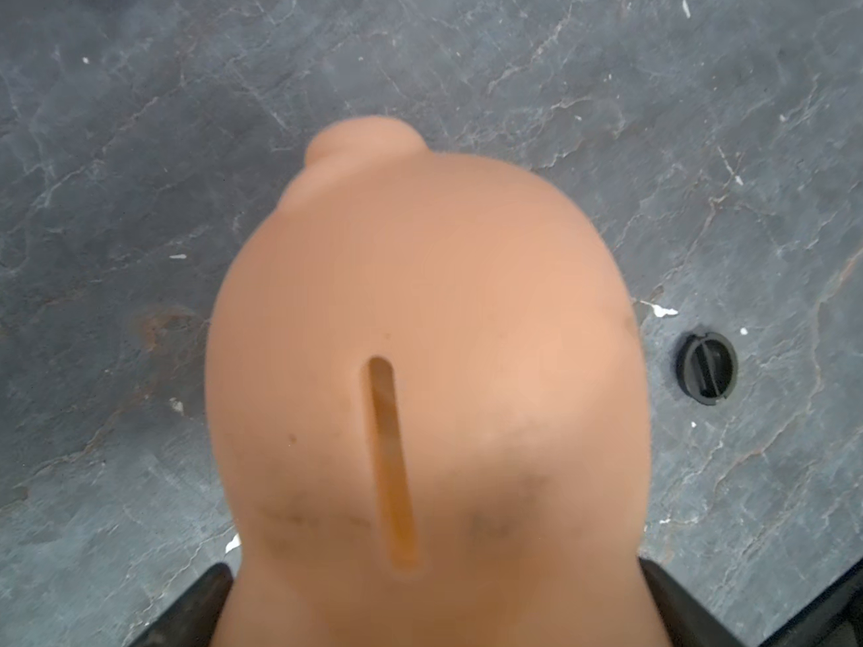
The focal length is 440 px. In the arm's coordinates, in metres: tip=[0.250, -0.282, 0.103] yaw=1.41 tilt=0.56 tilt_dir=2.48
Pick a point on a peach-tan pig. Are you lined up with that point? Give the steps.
Peach-tan pig: at (419, 338)
Spot straight below the gripper: (430, 577)
Error right in the image ≈ -0.009 m
Error up in the image ≈ 0.048 m
Image right, in the arm's axes = (cos(yaw), sin(yaw)) = (cos(1.41), sin(1.41)) = (0.160, 0.987)
Image up, in the arm's axes = (-sin(yaw), cos(yaw)) = (-0.987, 0.160)
Move = error right * image right + error up * image up = -0.009 * (0.160, 0.987) + 0.048 * (-0.987, 0.160) = (-0.049, -0.001) m
Goal = tip + move = (0.250, -0.282) + (-0.049, -0.001) = (0.201, -0.283) m
Distance to move = sqrt((-0.049)^2 + (-0.001)^2) = 0.049 m
Lined up (within 0.02 m)? 0.049 >= 0.02, so no
